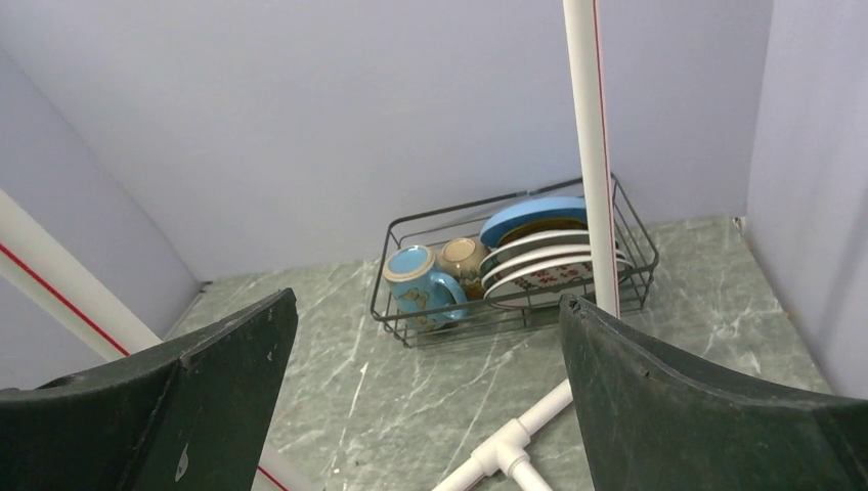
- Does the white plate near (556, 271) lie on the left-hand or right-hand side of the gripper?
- Right!
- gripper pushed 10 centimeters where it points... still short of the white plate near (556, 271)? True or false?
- True.
